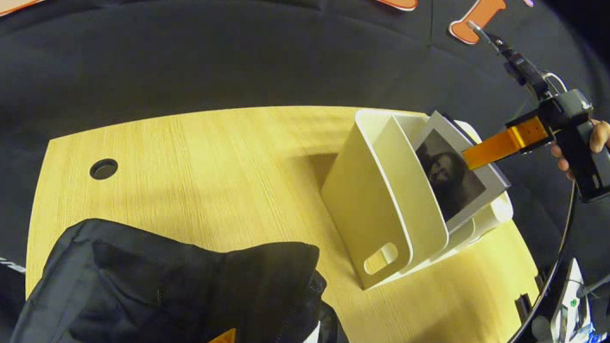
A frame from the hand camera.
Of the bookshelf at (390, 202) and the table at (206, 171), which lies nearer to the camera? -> the bookshelf
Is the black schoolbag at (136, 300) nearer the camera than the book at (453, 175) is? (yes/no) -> yes
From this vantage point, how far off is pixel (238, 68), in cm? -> 53.9 cm
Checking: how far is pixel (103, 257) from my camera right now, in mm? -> 272 mm
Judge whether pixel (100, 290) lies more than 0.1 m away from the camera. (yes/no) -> yes
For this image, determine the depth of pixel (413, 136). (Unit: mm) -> 506 mm
